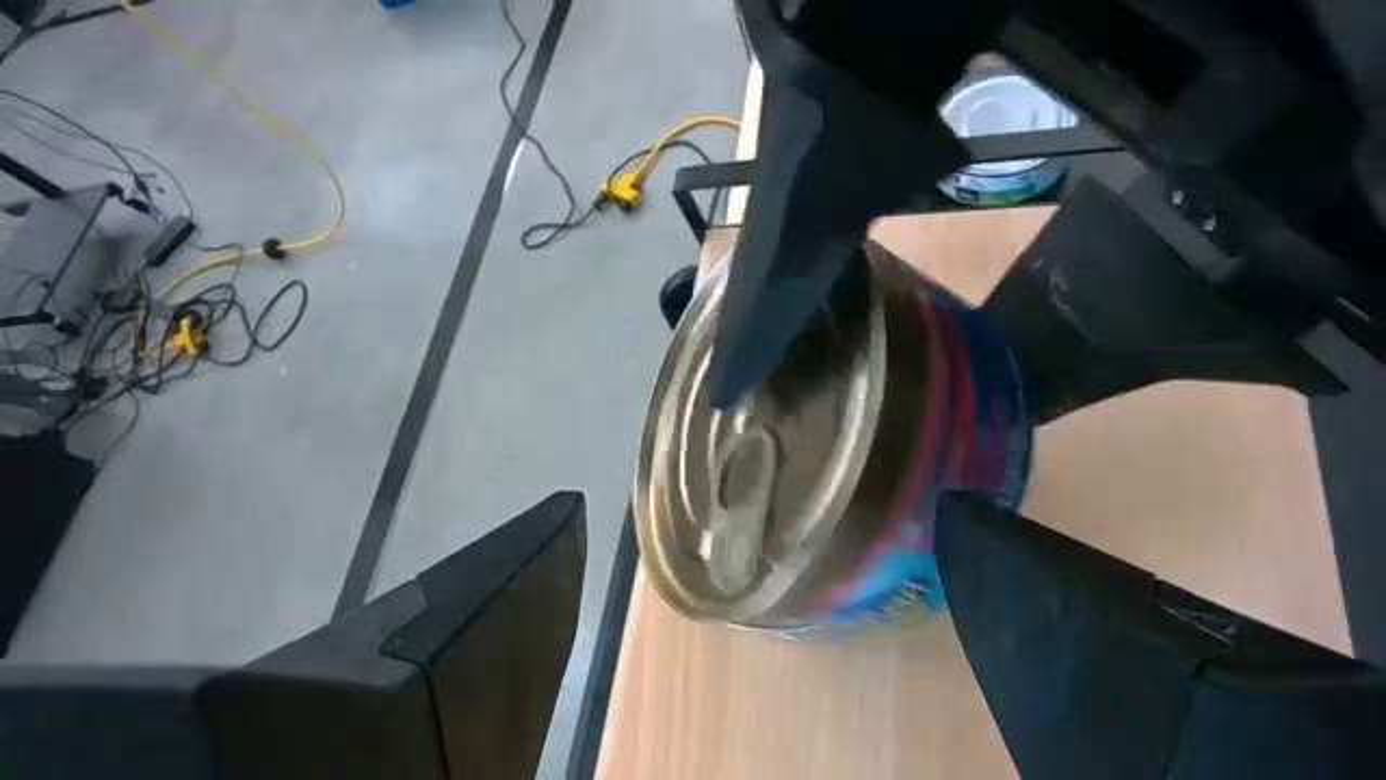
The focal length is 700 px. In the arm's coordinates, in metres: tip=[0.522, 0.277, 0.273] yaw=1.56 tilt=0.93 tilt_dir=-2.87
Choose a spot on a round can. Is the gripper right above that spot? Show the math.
Round can: pixel (791, 484)
Spot straight below the gripper: (795, 556)
Offset right in the picture ~ 0.001 m
Offset up in the picture ~ 0.013 m
Picture right, in the arm's axes = (cos(yaw), sin(yaw)) = (cos(1.56), sin(1.56)) = (0.011, 1.000)
Picture up, in the arm's axes = (-sin(yaw), cos(yaw)) = (-1.000, 0.011)
Move = offset right * picture right + offset up * picture up = 0.001 * (0.011, 1.000) + 0.013 * (-1.000, 0.011) = (-0.013, 0.001) m
Target = tip + move = (0.522, 0.277) + (-0.013, 0.001) = (0.509, 0.278) m
Length of the move = sqrt((-0.013)**2 + 0.001**2) = 0.013 m
Lined up (within 0.02 m)? 0.013 < 0.02, so yes
